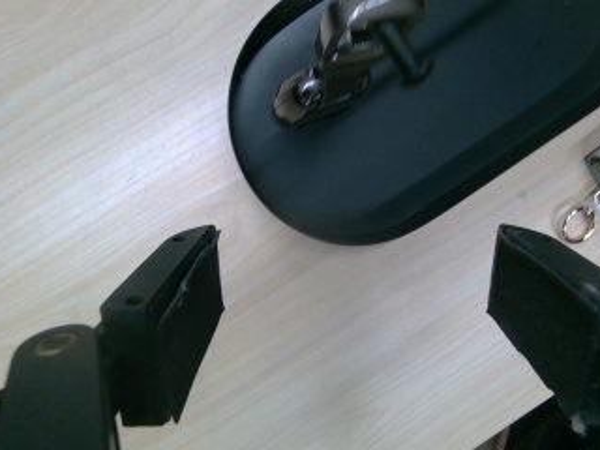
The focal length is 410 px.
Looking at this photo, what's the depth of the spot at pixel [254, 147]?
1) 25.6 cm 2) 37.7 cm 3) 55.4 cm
1
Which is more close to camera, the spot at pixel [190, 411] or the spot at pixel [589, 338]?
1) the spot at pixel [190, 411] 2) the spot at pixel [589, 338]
2
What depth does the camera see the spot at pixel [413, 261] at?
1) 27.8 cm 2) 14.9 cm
1
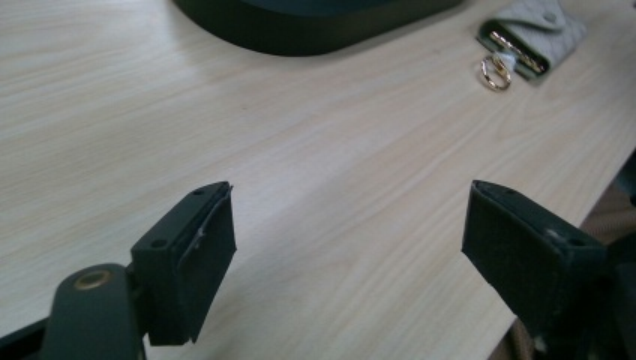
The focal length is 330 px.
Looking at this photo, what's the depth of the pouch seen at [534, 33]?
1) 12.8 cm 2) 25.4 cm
2
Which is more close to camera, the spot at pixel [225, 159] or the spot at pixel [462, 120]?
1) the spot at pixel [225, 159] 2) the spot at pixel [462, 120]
1
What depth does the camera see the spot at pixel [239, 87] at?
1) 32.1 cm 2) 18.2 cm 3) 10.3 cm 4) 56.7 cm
2
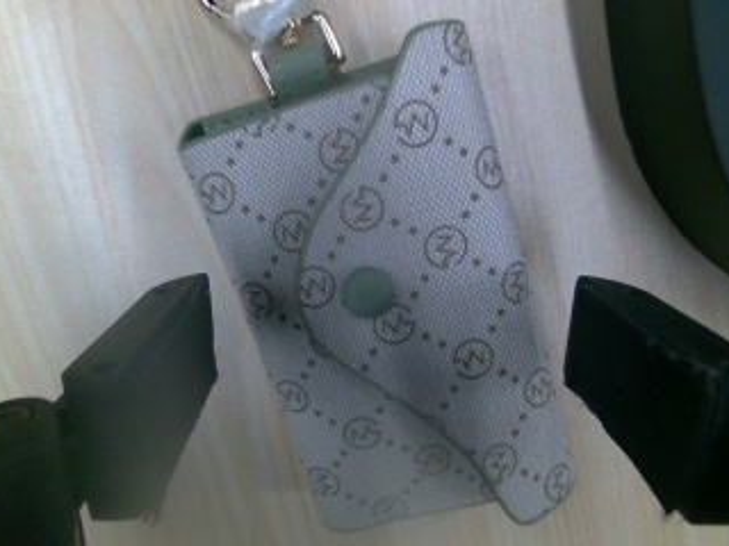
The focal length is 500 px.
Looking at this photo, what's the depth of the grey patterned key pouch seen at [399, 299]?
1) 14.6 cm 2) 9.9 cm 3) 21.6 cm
2
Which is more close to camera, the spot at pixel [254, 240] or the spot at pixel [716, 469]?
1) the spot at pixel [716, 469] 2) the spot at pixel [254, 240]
1
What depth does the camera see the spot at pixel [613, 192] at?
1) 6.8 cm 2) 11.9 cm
2
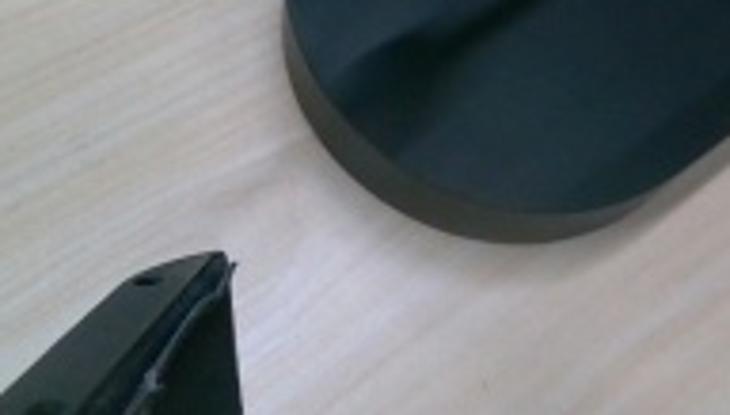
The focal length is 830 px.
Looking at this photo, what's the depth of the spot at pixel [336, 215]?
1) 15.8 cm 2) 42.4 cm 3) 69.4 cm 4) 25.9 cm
4
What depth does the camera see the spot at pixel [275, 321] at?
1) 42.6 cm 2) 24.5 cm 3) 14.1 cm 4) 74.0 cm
2
